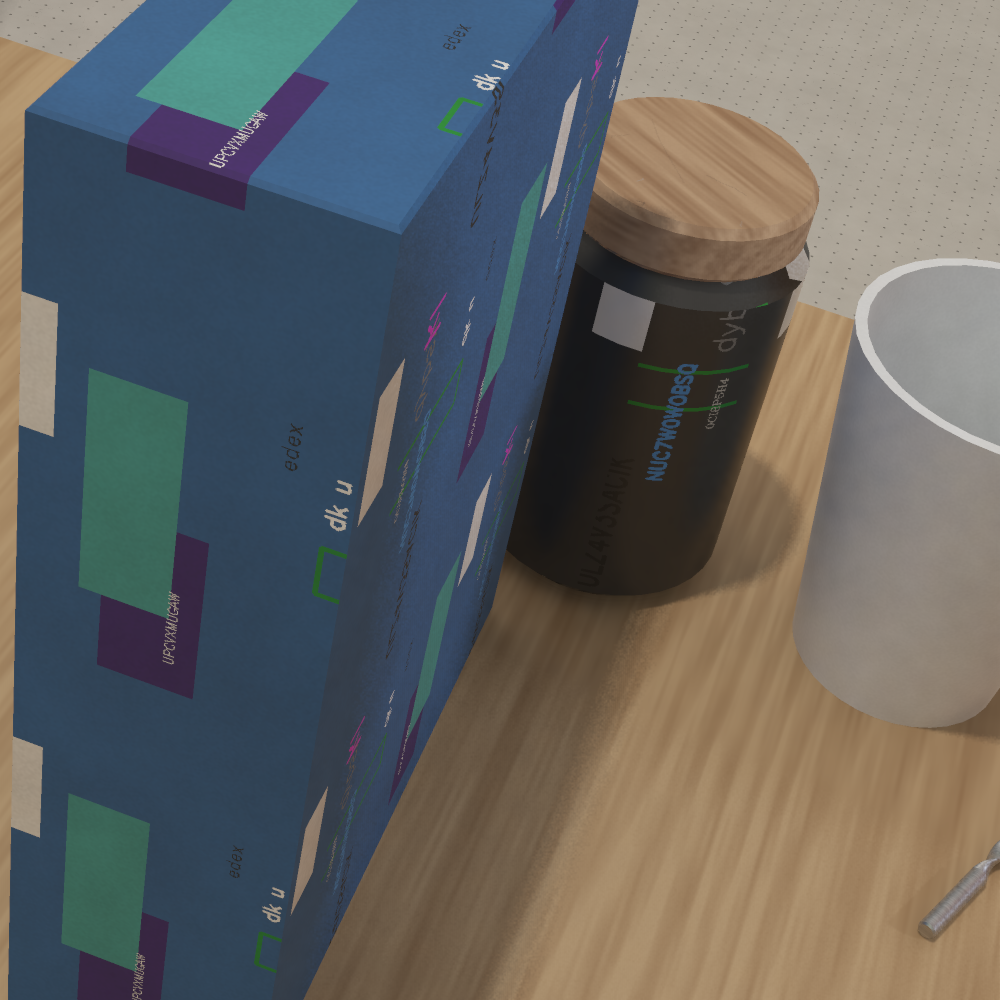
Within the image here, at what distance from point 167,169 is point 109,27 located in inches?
76.36

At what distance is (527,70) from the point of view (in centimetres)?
30.8

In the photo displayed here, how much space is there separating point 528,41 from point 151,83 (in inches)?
2.44

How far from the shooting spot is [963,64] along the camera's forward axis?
2.404m

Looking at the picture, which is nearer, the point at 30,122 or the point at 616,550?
the point at 30,122

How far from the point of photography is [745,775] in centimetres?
48.8

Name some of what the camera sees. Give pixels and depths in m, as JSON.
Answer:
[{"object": "cup", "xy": [912, 503], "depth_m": 0.459}]

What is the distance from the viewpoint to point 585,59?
360 mm

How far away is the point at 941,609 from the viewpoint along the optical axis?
1.563 ft

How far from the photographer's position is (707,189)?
1.515ft

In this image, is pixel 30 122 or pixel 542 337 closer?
pixel 30 122

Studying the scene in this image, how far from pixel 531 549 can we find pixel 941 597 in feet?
0.356

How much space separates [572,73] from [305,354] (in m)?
0.102

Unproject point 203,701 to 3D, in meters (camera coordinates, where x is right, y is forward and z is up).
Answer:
(-0.049, 0.328, -0.034)

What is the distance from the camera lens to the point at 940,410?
52.0 centimetres

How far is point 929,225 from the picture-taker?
6.891ft

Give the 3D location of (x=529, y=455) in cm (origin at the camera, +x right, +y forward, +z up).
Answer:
(0.8, 50.4, 1.1)

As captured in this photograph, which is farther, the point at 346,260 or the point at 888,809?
the point at 888,809
